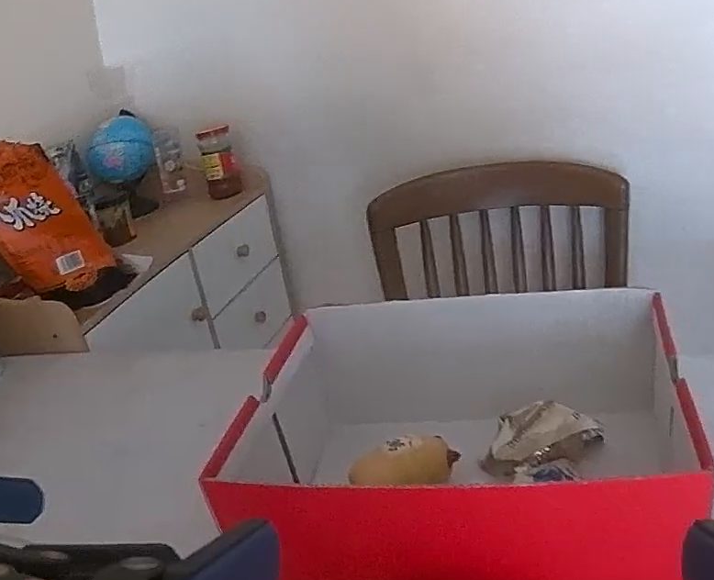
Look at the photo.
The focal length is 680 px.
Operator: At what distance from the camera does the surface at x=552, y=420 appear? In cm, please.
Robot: The estimated depth of the surface at x=552, y=420 from the camera is 42 centimetres.
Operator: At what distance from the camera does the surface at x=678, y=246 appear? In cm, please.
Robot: The estimated depth of the surface at x=678, y=246 from the camera is 113 centimetres.
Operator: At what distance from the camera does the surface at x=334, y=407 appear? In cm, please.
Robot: The estimated depth of the surface at x=334, y=407 from the camera is 57 centimetres.
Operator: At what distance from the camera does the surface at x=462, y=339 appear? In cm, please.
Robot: The estimated depth of the surface at x=462, y=339 from the camera is 51 centimetres.
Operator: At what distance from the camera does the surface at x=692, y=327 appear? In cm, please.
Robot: The estimated depth of the surface at x=692, y=327 from the camera is 118 centimetres.
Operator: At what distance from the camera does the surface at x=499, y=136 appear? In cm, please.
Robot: The estimated depth of the surface at x=499, y=136 from the camera is 116 centimetres.
